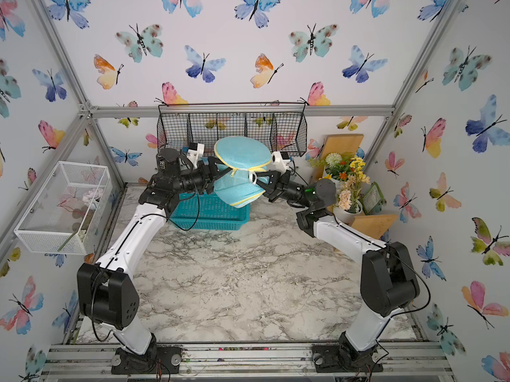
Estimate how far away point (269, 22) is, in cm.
75.9
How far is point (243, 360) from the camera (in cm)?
76.4
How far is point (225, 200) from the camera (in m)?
0.714
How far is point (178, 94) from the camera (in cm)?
93.2
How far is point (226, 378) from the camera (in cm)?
73.2
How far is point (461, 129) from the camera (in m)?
0.690
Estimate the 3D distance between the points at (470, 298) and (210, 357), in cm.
75.5
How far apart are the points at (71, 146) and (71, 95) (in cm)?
19.8
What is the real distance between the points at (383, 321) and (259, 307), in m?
0.404
